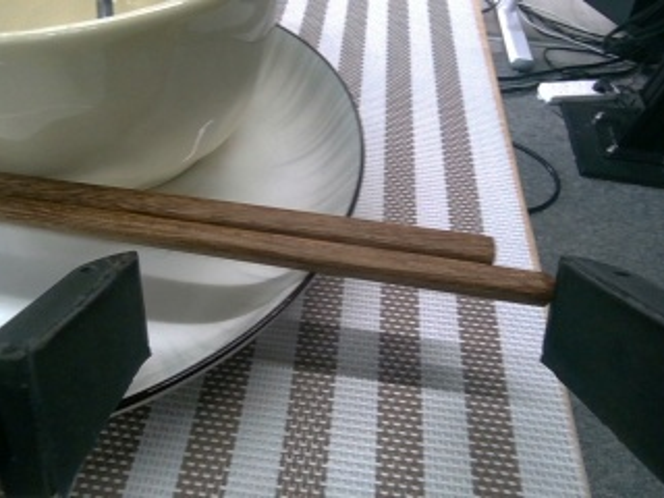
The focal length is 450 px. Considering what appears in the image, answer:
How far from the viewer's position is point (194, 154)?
0.417 feet

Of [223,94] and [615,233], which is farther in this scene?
[615,233]

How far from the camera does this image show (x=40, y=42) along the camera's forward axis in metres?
0.076

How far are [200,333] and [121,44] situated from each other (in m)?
0.067

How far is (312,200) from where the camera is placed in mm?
138

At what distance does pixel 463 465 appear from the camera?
109mm

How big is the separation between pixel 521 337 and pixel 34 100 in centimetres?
13.4

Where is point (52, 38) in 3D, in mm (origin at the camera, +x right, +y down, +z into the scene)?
(-49, -37, 76)

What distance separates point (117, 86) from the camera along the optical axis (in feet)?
0.297

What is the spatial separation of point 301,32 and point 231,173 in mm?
119

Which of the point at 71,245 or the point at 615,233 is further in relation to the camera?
the point at 615,233

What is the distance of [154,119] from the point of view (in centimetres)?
10.4

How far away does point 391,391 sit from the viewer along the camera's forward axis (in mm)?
119

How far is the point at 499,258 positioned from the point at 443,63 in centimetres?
11.8

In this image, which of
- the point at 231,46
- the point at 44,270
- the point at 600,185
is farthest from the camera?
the point at 600,185

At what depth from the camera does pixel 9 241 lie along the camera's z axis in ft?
0.428

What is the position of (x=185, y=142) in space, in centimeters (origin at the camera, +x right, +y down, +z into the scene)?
(-3.9, -2.9, 11.8)

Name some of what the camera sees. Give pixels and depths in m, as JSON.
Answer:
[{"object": "striped placemat", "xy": [405, 395], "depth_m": 0.118}, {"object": "cream bowl", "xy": [52, 84], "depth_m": 0.084}, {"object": "white plate", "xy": [281, 133], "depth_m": 0.162}]
